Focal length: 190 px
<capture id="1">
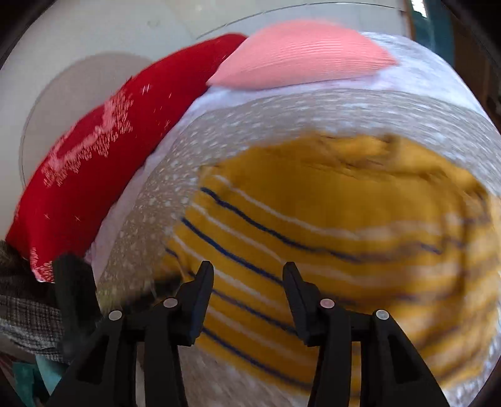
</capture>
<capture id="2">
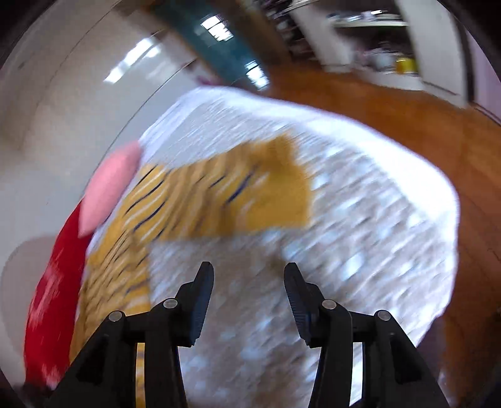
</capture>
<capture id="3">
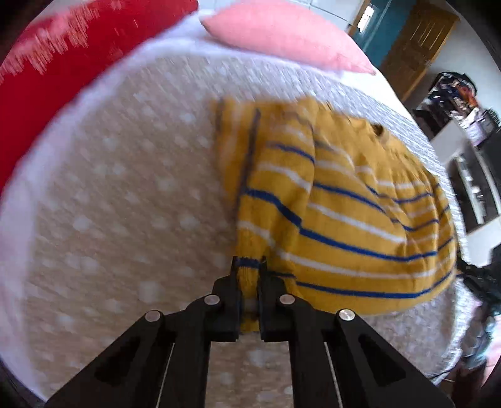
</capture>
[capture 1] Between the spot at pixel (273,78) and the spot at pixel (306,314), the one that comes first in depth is the spot at pixel (306,314).
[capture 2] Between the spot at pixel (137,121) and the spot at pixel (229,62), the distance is 1947 millimeters.
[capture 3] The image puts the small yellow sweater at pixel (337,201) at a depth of 139 millimeters.
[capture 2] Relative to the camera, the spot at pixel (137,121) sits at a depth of 1929 millimeters.
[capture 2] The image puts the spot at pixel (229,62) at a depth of 2575 millimeters.
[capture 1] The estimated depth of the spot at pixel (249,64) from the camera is 391 millimeters.
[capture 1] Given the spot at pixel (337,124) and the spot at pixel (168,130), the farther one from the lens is the spot at pixel (168,130).
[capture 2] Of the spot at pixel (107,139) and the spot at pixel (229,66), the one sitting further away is the spot at pixel (229,66).
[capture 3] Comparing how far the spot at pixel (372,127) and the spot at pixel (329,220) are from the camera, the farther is the spot at pixel (372,127).
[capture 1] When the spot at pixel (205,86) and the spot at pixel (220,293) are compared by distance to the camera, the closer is the spot at pixel (220,293).
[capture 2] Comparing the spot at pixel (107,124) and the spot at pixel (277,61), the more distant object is the spot at pixel (277,61).
